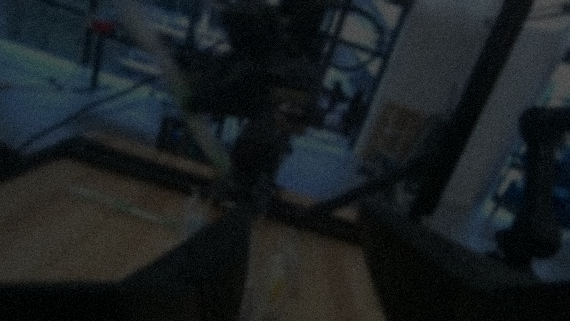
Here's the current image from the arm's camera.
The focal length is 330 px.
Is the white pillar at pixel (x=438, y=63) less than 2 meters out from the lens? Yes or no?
no

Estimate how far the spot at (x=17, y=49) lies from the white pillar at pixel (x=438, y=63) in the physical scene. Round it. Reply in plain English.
I get 5.6 meters.

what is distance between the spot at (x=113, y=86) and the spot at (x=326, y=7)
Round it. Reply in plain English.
Roughly 4.7 meters in a straight line.

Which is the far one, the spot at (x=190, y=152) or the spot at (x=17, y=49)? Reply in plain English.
Farther: the spot at (x=17, y=49)

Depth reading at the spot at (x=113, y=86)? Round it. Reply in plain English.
Approximately 4.3 meters.

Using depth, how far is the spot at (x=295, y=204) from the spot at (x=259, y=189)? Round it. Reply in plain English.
0.1 meters

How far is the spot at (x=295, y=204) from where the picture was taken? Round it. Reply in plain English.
That's 0.7 meters.

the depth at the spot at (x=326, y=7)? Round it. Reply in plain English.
It's about 0.4 meters away.

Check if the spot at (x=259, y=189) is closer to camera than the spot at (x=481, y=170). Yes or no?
yes

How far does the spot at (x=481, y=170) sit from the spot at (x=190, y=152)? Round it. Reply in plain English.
About 3.7 meters.

